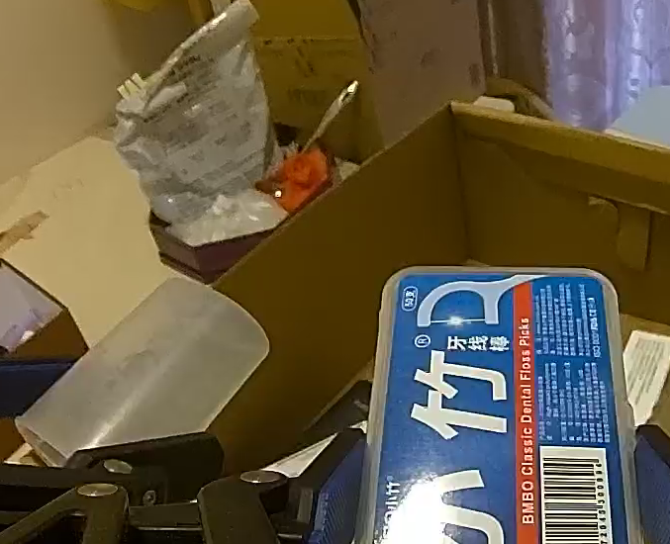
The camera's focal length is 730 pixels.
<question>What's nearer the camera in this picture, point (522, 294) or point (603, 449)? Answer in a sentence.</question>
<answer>Point (603, 449) is the nearer one.</answer>
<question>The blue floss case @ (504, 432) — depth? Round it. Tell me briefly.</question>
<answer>About 13 cm.</answer>
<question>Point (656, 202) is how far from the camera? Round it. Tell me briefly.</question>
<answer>Maybe 39 cm.</answer>
